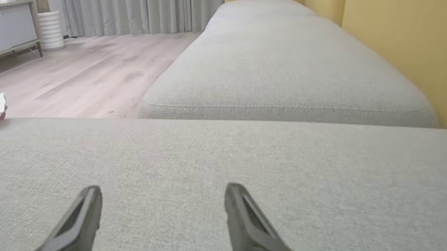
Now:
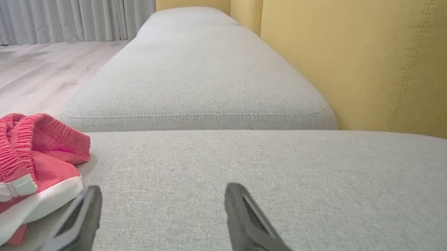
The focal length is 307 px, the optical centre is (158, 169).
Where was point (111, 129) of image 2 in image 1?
[191, 118]
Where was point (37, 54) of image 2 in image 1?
[104, 46]
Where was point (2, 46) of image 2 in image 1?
[72, 38]
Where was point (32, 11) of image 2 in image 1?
[101, 4]
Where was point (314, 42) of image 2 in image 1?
[412, 34]
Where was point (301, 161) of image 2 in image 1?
[417, 158]
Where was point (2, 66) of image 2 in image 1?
[72, 56]
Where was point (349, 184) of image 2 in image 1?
out of view
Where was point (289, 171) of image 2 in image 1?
[405, 168]
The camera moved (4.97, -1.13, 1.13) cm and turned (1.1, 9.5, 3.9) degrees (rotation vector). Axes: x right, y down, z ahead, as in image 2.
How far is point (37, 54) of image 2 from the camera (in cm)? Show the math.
In image 1: (104, 46)
Lens distortion: small
With the camera's turn undone = (104, 46) rotated by (-1.1, -9.5, -3.9) degrees = (42, 53)
Parallax in x = 42 - 37 = 5 px, too small to triangulate
Estimated depth ~ 301.1 cm
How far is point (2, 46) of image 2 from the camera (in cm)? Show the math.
In image 1: (72, 38)
Lens distortion: small
With the camera's turn undone = (72, 38) rotated by (-1.1, -9.5, -3.9) degrees = (6, 45)
Parallax in x = 6 - 2 = 4 px, too small to triangulate
Estimated depth ~ 362.9 cm
